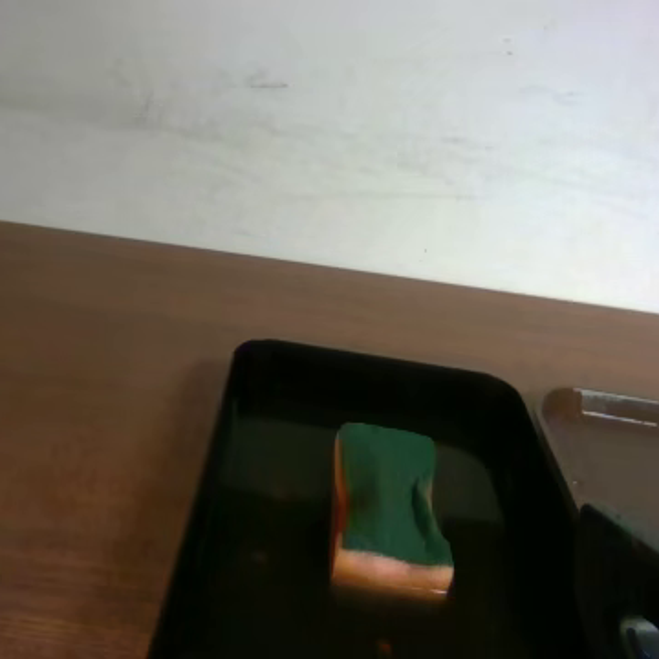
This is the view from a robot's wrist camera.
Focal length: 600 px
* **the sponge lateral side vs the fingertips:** Right
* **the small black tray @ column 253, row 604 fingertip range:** 20 cm
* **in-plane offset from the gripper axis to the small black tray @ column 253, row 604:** Left by 1 cm, down by 16 cm
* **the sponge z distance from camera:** 28 cm
